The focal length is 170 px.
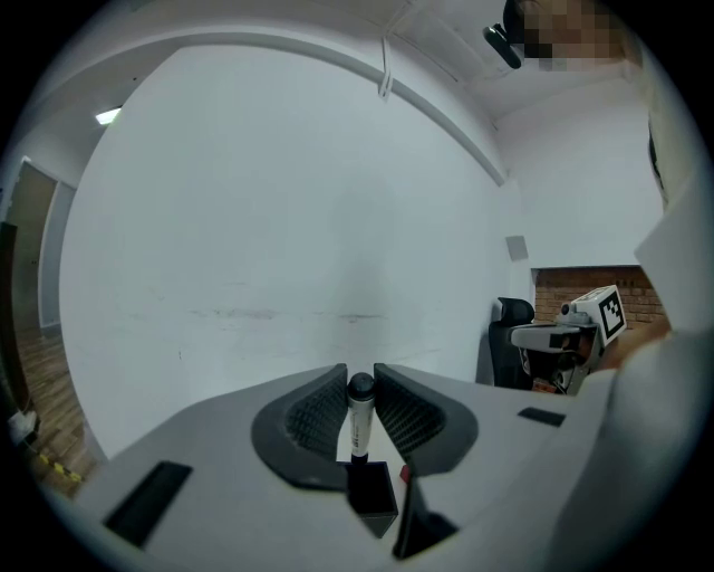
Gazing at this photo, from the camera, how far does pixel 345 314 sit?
1.495ft

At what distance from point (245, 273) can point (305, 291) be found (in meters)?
0.15

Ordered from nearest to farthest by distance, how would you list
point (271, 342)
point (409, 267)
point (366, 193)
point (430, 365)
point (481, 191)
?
1. point (271, 342)
2. point (366, 193)
3. point (409, 267)
4. point (430, 365)
5. point (481, 191)

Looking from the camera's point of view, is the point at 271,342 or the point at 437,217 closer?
the point at 271,342

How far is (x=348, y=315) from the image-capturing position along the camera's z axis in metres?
0.46

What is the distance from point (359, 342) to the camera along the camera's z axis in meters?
0.48

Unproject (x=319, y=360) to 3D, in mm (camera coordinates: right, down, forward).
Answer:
(-104, 206, 422)

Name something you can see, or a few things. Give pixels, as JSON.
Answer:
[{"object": "square black pen holder", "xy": [372, 494]}]

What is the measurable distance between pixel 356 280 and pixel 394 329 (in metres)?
0.21

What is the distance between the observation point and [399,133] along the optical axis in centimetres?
55.2

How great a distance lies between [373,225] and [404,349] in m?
0.42

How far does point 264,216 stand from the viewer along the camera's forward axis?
0.36 meters

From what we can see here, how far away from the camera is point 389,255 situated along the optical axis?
0.52 meters

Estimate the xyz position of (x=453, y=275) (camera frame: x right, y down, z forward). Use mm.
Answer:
(413, -35, 675)

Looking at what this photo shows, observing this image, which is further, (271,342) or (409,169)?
(409,169)

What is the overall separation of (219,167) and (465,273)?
990 mm

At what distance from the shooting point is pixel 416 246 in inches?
22.60

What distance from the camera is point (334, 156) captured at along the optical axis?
0.43m
